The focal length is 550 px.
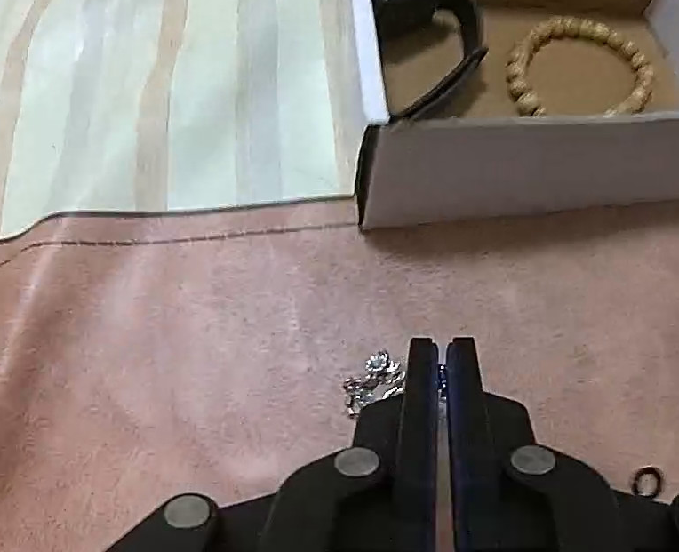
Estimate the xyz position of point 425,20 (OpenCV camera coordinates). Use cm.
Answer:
(3.5, -11.2, 22.0)

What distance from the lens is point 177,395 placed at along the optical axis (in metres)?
0.178

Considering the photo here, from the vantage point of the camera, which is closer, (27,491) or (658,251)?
(27,491)

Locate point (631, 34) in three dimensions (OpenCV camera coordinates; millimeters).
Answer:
(151, -126, 236)

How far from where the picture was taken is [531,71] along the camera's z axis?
22.4cm

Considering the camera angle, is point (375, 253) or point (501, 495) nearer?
point (501, 495)

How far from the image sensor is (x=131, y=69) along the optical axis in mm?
218

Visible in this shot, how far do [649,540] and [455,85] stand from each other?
0.183m

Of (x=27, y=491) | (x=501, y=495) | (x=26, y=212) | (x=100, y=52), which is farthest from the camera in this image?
(x=100, y=52)

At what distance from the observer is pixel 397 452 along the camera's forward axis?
86 millimetres

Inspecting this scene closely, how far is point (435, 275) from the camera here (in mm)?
195

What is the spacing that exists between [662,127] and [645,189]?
0.054 m

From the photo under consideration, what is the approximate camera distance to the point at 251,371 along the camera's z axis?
182 millimetres

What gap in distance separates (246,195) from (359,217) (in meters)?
0.044

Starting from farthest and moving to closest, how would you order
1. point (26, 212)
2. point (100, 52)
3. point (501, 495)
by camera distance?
point (100, 52), point (26, 212), point (501, 495)

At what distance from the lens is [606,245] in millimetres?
200

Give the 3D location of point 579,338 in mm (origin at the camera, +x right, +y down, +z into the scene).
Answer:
(88, 25, 188)

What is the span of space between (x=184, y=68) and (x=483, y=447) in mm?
200

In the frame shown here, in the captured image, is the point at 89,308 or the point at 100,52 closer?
the point at 89,308

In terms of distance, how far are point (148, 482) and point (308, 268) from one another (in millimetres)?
95

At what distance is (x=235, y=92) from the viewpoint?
21.5 centimetres

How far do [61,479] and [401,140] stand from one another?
160mm

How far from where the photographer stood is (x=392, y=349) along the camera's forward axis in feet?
0.610
